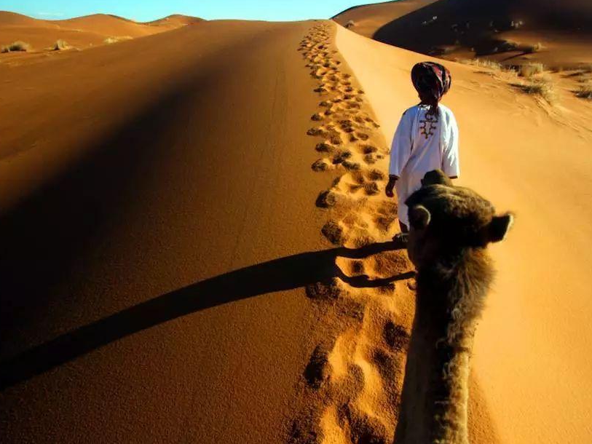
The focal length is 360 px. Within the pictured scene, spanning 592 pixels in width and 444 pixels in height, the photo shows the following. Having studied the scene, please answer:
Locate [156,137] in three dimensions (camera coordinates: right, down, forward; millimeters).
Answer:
(-1877, -1143, 4906)

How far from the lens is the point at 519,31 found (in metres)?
25.9

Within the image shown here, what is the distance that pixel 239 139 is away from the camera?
449cm

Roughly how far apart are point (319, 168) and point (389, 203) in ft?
2.92

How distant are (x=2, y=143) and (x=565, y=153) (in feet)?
31.0

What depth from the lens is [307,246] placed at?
2803 millimetres

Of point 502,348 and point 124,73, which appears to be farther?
point 124,73

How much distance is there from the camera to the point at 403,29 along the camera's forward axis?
36.1 metres

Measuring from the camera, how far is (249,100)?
5752 millimetres

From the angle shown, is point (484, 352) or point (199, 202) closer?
point (484, 352)

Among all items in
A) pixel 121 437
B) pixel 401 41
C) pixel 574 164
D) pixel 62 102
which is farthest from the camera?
pixel 401 41

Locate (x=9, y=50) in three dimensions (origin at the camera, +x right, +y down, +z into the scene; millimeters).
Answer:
(-13765, -8266, 17658)

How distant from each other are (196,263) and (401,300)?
58.2 inches

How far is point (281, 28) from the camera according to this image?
1741 cm

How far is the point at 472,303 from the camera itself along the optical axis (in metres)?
1.15

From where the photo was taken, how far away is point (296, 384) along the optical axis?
6.15 ft

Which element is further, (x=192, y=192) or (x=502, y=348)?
(x=192, y=192)

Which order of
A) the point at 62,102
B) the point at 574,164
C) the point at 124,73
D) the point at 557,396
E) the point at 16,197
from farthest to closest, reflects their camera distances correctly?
the point at 124,73 > the point at 62,102 > the point at 574,164 > the point at 16,197 > the point at 557,396

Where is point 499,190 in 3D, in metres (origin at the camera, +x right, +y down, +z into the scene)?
(2.63, -0.41, 4.60)

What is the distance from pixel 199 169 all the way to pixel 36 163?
260cm

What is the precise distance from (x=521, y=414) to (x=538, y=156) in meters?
5.42

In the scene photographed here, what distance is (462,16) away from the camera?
33.8 metres

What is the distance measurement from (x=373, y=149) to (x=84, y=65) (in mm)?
11094
